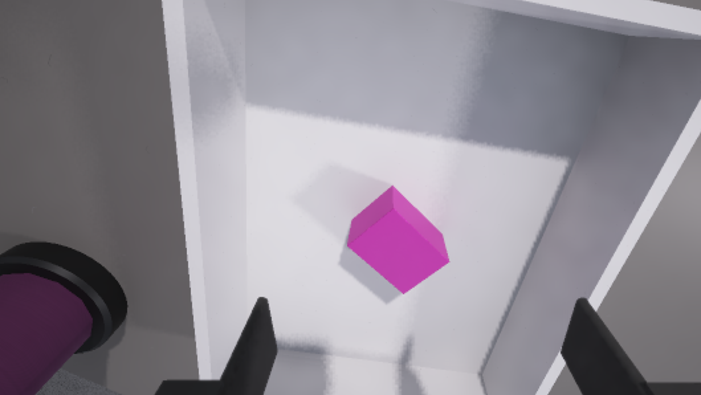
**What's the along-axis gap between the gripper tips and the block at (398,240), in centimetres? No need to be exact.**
Estimated 9 cm.

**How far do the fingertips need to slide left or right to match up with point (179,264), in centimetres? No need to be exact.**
I'd say 16 cm left.

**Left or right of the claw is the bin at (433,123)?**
Right, that's it.

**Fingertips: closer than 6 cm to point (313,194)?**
no

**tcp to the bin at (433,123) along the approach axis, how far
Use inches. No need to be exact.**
5 in ahead.

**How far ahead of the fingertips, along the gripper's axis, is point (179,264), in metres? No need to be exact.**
About 0.12 m.

